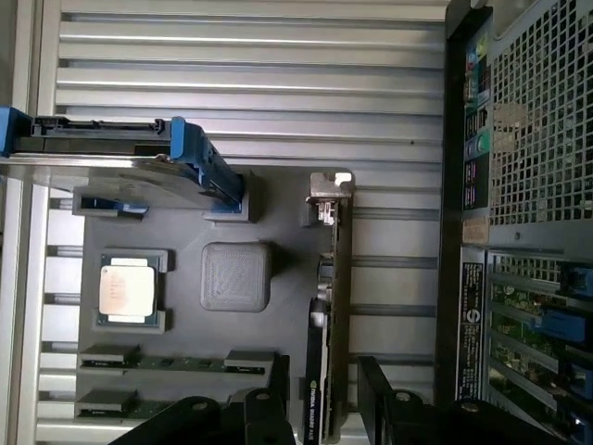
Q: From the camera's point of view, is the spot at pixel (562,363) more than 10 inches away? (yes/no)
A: No
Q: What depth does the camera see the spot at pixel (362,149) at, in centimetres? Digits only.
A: 30.2
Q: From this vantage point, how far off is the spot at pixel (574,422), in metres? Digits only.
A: 0.158
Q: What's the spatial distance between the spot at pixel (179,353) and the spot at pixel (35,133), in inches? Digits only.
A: 7.8
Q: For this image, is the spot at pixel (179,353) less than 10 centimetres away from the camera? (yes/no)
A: No
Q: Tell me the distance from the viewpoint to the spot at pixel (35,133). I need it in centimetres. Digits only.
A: 14.7
